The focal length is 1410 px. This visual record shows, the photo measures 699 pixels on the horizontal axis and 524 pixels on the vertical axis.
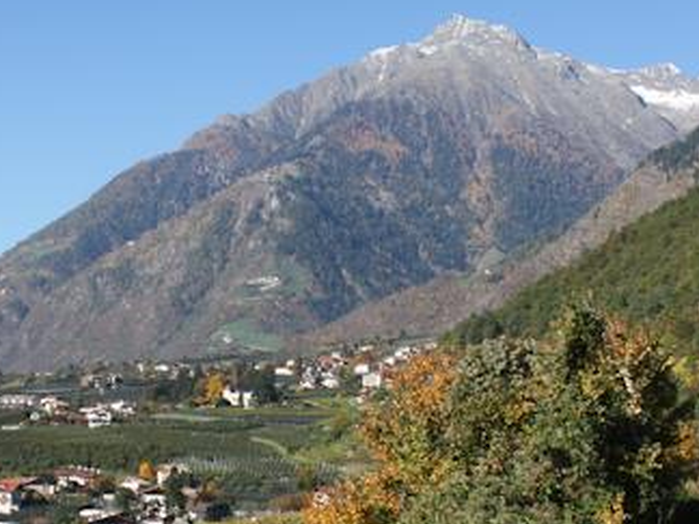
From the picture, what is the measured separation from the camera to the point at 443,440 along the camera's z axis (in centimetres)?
2976

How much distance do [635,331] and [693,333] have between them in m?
34.0

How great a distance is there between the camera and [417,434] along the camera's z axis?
30.1 m

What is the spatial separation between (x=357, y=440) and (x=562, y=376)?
6.55 metres

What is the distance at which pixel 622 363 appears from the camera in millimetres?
31953

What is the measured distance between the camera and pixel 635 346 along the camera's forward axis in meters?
34.6

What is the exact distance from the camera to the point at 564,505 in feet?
83.8

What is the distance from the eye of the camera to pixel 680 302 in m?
75.0

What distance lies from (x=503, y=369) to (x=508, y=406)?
1456 mm

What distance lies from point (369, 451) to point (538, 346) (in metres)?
4.58

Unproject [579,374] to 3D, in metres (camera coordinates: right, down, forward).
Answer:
(4.82, 2.36, 30.12)

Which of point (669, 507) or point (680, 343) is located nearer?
point (669, 507)

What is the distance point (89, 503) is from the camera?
79135mm

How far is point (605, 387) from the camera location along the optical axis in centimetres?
2976

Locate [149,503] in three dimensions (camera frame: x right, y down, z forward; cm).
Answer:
(-1079, 1305, 7574)

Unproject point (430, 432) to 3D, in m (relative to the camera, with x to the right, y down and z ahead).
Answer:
(1.70, 3.63, 30.23)

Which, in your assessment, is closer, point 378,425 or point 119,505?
point 378,425

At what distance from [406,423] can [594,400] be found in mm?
4207

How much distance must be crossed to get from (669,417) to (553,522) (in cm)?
1802

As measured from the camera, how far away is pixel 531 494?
2443 cm
